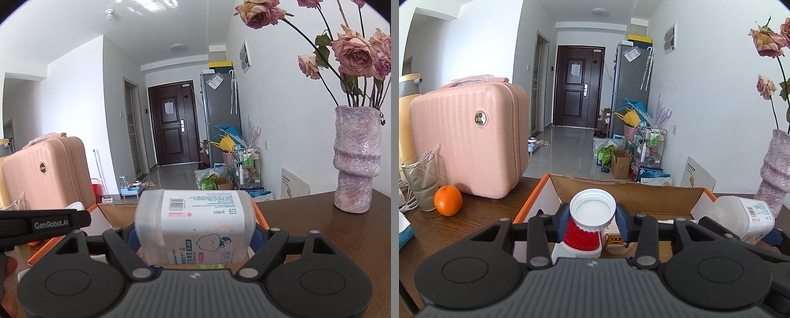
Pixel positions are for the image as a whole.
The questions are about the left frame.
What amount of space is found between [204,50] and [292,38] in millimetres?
3316

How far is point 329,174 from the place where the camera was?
0.692 metres

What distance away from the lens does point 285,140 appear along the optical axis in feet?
3.895

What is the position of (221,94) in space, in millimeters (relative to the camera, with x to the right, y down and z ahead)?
(398, -1280, 2616)

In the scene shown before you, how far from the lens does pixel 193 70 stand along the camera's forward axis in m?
3.956

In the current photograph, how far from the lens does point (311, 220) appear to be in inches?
12.68

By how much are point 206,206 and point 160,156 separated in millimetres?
4686

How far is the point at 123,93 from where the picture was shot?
2.926 m

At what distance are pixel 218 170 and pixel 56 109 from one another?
292.7cm

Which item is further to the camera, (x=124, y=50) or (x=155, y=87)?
(x=155, y=87)

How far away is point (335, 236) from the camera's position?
252 millimetres

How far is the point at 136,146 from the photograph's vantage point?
3676 mm

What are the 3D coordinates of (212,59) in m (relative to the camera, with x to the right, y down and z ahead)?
(0.316, -2.303, 3.047)

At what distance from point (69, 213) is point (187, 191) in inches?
3.63

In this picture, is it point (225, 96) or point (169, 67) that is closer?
point (225, 96)

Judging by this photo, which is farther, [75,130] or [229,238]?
[75,130]

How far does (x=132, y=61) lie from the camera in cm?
325.3
